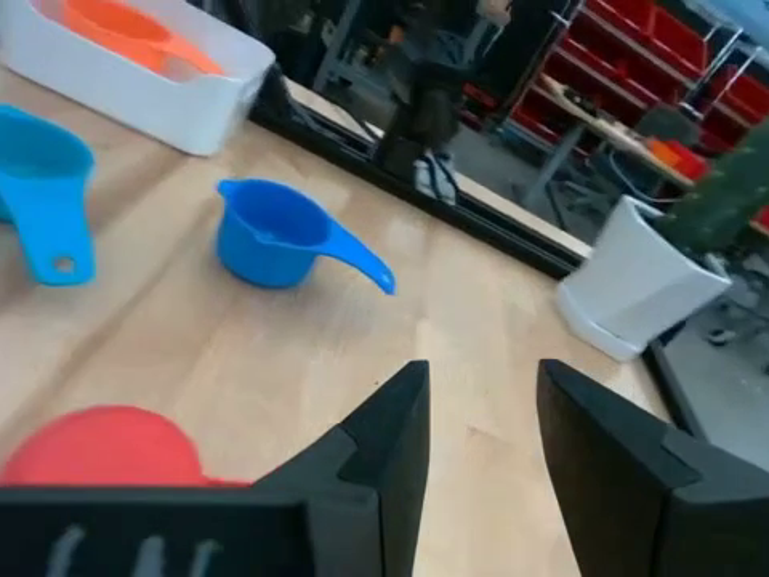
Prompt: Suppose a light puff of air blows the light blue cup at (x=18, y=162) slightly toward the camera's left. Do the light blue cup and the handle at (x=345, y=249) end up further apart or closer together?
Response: further apart

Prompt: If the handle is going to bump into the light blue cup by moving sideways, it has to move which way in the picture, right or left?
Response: left

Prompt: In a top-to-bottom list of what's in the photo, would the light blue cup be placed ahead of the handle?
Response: yes

